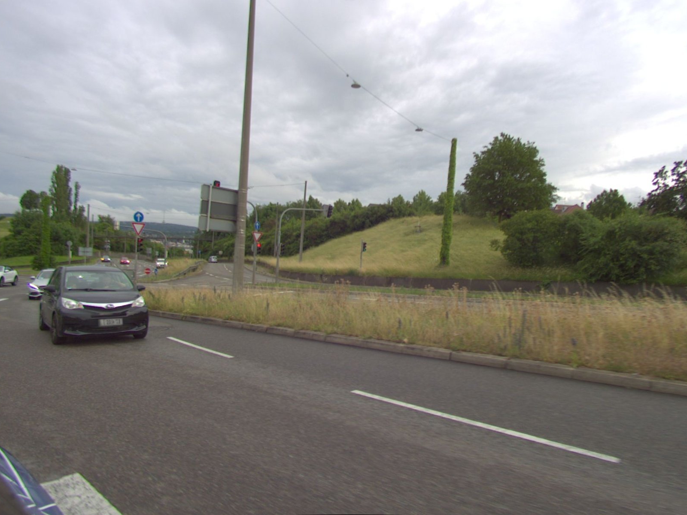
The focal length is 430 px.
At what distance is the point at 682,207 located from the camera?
48.8m

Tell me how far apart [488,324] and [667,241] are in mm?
22951

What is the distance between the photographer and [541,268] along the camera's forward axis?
2979 centimetres

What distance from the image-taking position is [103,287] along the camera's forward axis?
11.1m

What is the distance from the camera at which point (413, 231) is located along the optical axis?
50.9 meters

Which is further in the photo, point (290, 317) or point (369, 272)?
point (369, 272)

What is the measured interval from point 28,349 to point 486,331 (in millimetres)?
8792

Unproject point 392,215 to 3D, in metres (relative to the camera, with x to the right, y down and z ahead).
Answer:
(7.78, -6.46, 67.29)

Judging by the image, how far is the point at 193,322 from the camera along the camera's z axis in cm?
1292

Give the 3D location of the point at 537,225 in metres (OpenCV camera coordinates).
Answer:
(13.45, -2.18, 29.34)

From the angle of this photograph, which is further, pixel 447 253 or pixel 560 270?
pixel 447 253

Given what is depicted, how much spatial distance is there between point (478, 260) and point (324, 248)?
30.4 metres

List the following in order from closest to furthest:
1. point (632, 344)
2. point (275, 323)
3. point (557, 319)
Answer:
point (632, 344) → point (557, 319) → point (275, 323)

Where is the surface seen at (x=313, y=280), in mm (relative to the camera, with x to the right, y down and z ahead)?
(-3121, 2345, 44312)

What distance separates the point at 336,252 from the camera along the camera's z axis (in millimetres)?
55938

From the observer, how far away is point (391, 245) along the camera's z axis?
1881 inches

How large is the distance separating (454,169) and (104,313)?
2976cm

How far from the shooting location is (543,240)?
94.5 feet

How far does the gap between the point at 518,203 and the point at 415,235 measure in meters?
11.9

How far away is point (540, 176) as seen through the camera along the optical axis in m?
44.3

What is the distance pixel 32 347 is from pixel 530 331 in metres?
9.53

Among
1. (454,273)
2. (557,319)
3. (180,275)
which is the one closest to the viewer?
(557,319)

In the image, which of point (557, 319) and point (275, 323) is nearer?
point (557, 319)
